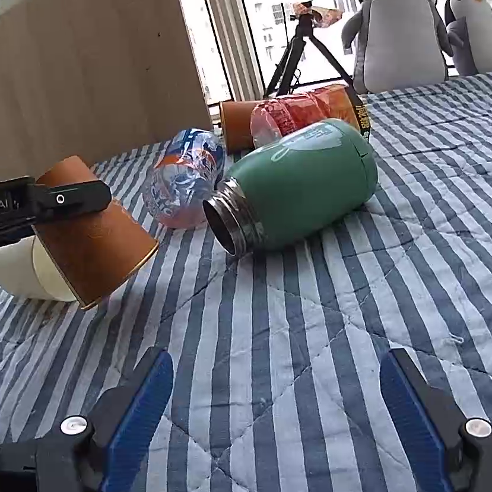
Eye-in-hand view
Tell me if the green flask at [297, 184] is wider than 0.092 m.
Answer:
No.
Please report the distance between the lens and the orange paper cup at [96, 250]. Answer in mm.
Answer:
197 mm.
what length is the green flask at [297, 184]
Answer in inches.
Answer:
5.1 in.
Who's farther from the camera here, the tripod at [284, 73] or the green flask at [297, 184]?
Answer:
The tripod.
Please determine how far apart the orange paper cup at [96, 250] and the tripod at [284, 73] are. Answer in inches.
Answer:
18.8 in.
